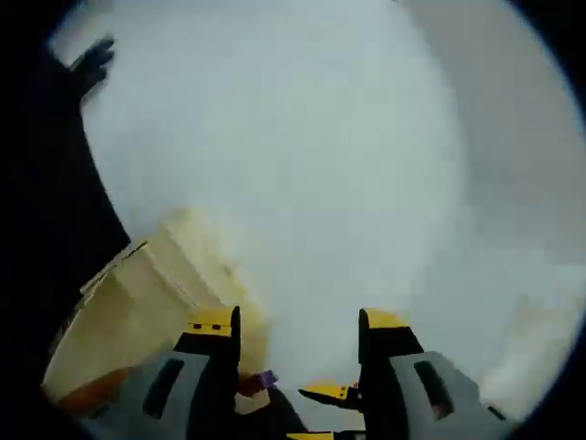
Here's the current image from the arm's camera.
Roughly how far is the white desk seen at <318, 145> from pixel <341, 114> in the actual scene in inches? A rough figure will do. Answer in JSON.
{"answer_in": 5}
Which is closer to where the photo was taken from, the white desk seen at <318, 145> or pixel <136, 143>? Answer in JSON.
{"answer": "pixel <136, 143>"}
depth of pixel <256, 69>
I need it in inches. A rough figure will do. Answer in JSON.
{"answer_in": 13}
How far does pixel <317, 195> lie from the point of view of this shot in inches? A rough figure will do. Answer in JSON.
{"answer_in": 17}
